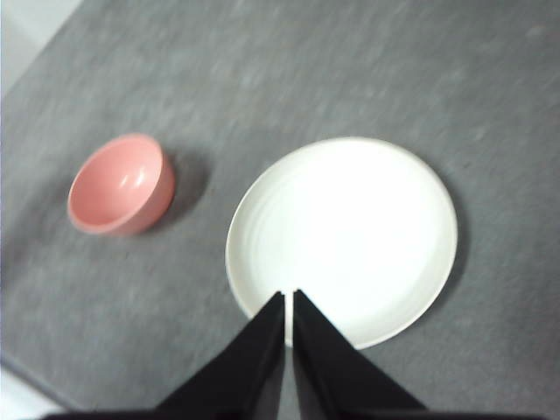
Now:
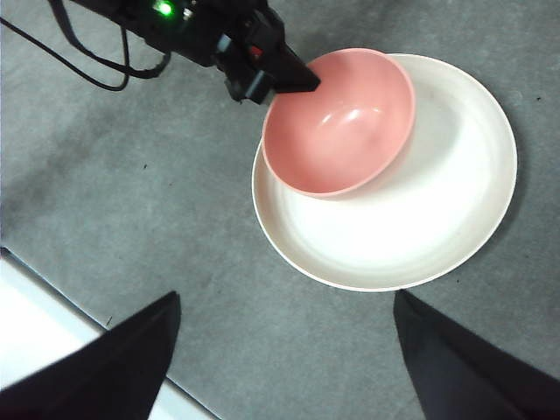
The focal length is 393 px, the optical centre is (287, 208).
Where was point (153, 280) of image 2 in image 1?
[137, 365]
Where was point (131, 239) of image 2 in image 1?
[115, 326]
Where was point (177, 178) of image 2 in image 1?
[158, 262]
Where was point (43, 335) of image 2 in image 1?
out of view
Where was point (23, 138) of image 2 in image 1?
[10, 238]
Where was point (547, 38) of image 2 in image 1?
[469, 114]
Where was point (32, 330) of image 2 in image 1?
out of view
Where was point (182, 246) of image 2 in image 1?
[165, 327]
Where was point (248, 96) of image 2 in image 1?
moved
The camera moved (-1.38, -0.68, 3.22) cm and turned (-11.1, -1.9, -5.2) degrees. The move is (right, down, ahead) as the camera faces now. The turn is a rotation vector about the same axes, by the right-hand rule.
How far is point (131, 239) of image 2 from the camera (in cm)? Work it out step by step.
In image 1: (115, 326)
Lens distortion: small
With the camera's turn undone = (115, 326) rotated by (11.1, 1.9, 5.2) degrees = (130, 231)
Parallax in y = 231 − 239 = -8 px, too small to triangulate
Depth by eye ≈ 39.4 cm
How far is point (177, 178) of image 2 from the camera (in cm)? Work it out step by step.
In image 1: (158, 262)
Lens distortion: small
With the camera's turn undone = (158, 262) rotated by (11.1, 1.9, 5.2) degrees = (172, 174)
Parallax in x = 172 − 177 = -5 px, too small to triangulate
Depth by eye ≈ 40.1 cm
